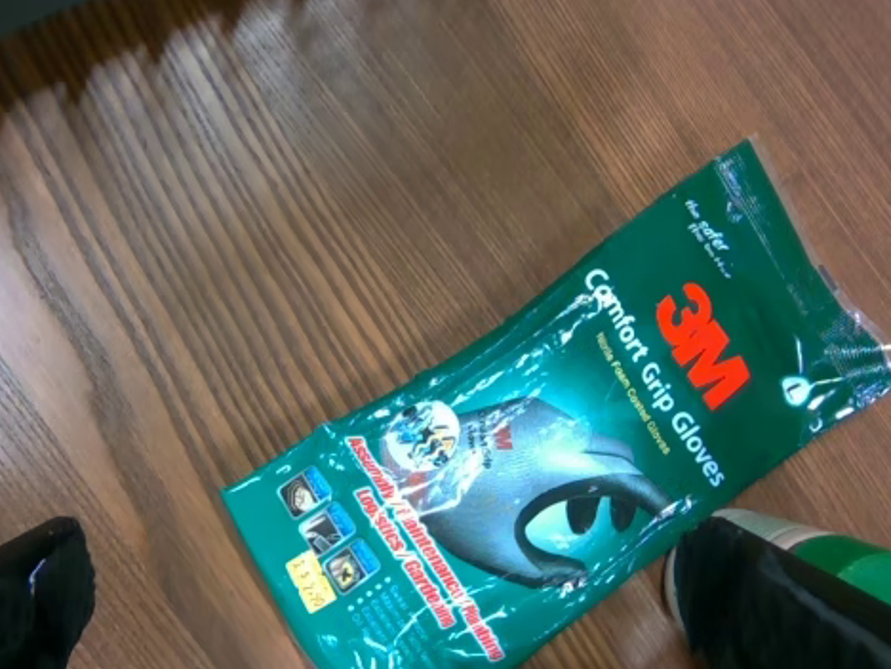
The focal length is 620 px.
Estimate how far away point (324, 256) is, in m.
0.28
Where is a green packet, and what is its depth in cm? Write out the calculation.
Pixel: (463, 511)
Edge pixels: (293, 629), (822, 273)
Span in the image = √((822 − 293)² + (629 − 273)²) = 638 px
Physical span ≈ 29.0 cm
Distance = focal length × physical span / span in the image = 620 × 29.0 / 638 = 28.2 cm
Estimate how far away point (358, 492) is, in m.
0.26
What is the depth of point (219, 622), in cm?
25.5
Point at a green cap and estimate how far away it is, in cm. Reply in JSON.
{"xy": [878, 570], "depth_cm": 21.5}
